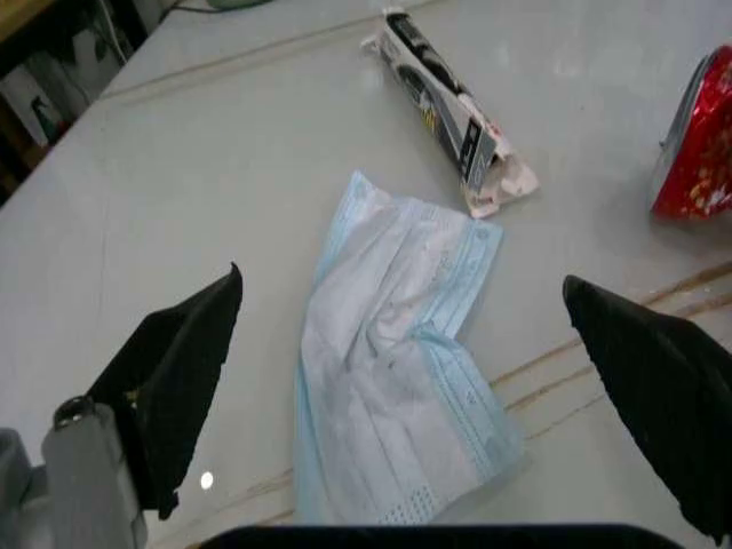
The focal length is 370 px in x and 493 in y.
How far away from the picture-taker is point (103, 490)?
6.0cm

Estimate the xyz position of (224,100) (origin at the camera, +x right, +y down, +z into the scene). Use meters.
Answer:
(-0.133, -0.129, 0.358)

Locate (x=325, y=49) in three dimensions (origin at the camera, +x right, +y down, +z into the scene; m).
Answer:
(-0.037, -0.170, 0.370)

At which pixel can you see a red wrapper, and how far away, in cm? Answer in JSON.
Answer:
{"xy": [698, 150], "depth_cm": 14.8}

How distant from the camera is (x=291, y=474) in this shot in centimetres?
15.5

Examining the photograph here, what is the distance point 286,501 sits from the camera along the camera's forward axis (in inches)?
5.91

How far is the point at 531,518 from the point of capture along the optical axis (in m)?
0.130

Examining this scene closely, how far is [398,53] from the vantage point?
0.930 ft

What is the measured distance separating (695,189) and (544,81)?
0.447 ft

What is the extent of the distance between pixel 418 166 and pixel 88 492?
0.714 ft

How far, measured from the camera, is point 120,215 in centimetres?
28.7

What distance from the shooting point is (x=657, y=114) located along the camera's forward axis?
224mm

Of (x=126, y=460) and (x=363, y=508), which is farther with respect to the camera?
(x=363, y=508)

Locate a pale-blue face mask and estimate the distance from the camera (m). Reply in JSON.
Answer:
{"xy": [395, 365], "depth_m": 0.172}

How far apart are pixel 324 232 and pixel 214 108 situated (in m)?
0.198

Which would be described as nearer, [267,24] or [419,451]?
[419,451]

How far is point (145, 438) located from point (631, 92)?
0.299 metres

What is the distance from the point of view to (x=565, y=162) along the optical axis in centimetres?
21.8

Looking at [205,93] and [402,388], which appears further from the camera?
[205,93]
